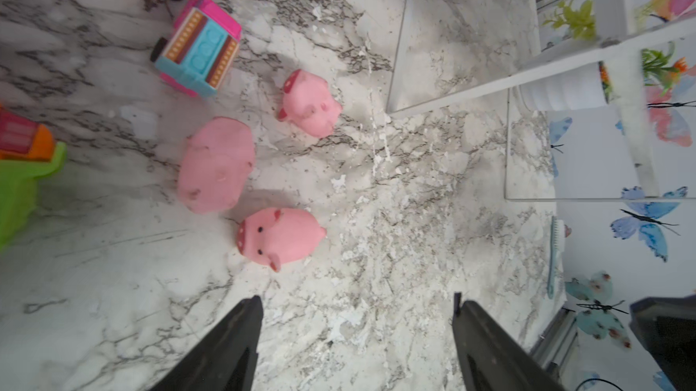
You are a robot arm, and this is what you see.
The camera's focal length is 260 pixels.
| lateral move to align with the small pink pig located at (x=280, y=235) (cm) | 4.1 left |
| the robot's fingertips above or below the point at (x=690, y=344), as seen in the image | above |
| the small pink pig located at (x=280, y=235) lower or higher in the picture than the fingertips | higher |
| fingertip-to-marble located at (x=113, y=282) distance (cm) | 11.3 |
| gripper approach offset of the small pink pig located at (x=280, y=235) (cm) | 4.9 |
